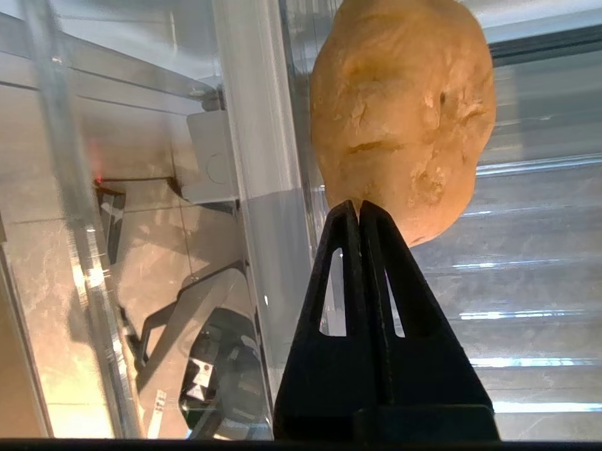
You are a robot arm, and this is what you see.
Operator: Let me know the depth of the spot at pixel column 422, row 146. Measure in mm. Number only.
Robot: 117
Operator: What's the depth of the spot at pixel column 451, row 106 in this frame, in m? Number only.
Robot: 0.120
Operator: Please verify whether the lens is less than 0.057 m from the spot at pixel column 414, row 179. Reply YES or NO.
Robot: NO
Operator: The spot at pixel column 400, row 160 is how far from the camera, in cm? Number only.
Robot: 11.6
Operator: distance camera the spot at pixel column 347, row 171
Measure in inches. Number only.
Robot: 4.8
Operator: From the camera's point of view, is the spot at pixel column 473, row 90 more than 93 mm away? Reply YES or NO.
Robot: YES
